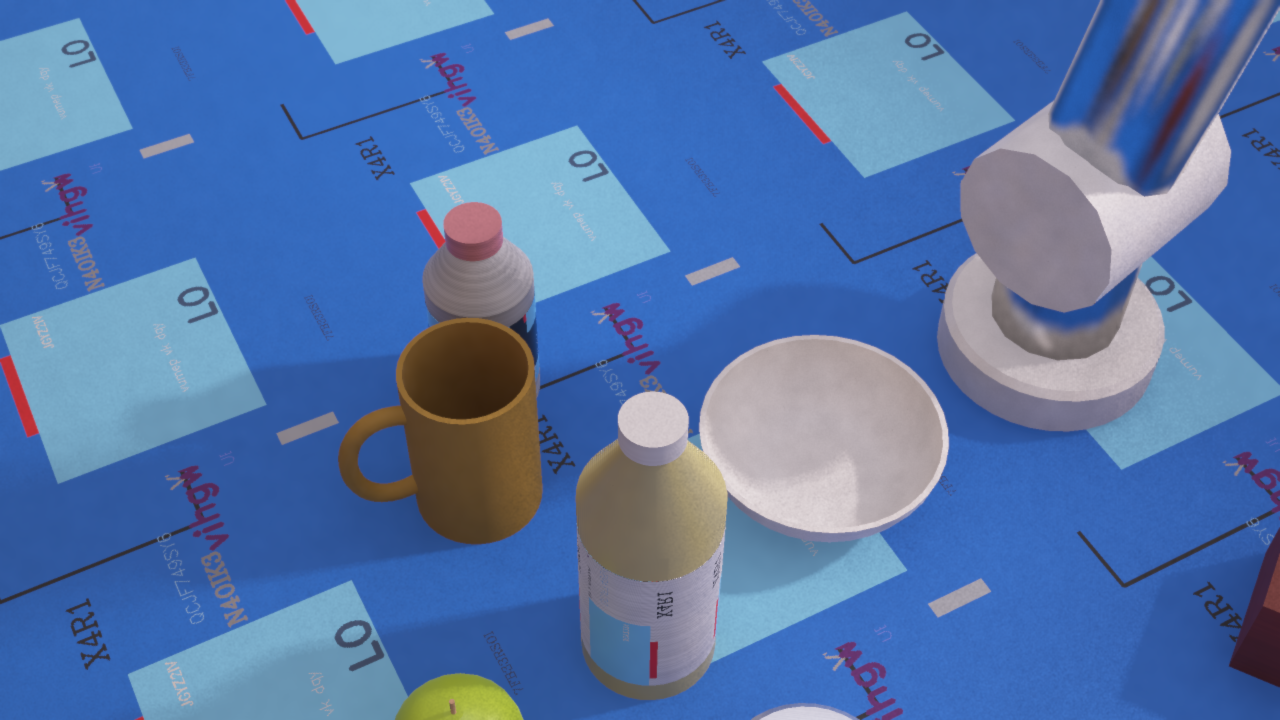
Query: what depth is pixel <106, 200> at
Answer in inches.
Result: Approx. 41 in
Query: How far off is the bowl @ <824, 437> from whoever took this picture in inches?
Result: Approx. 36 in
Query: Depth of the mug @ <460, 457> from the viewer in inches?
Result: Approx. 32 in
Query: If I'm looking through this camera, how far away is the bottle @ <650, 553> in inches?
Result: Approx. 28 in
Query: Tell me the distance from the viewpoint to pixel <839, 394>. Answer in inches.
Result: Approx. 36 in
